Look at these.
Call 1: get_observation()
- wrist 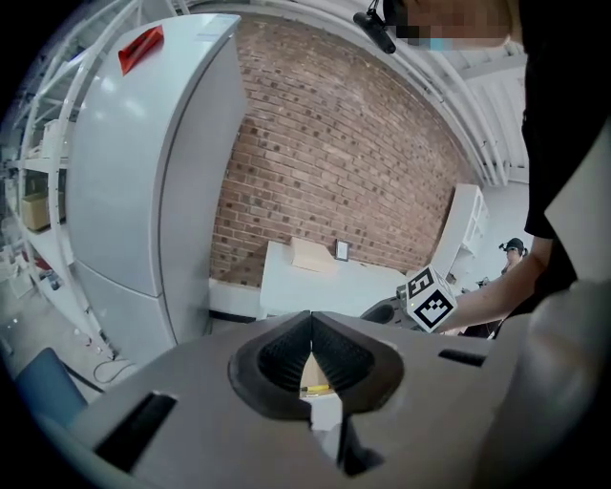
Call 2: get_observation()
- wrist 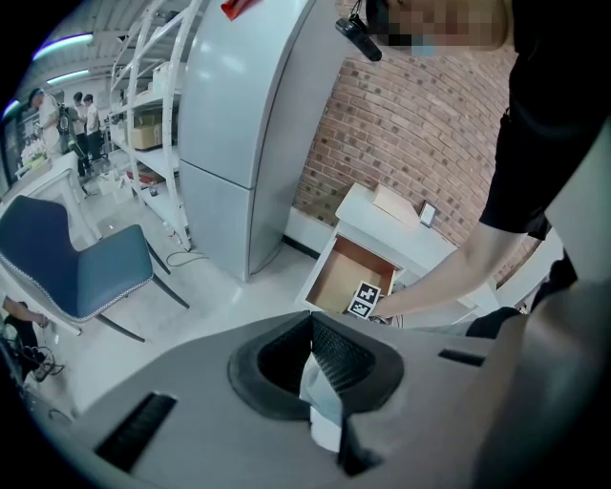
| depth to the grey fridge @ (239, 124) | 36.4 centimeters |
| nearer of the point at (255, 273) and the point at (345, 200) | The point at (345, 200) |
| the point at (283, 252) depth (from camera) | 125.7 centimeters |
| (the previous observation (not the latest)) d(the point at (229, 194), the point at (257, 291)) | 70.7 centimeters |
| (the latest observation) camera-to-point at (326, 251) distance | 55.6 centimeters |
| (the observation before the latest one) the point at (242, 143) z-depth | 71.3 centimeters |
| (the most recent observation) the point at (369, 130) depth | 69.4 centimeters |
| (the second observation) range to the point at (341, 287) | 58.0 centimeters |
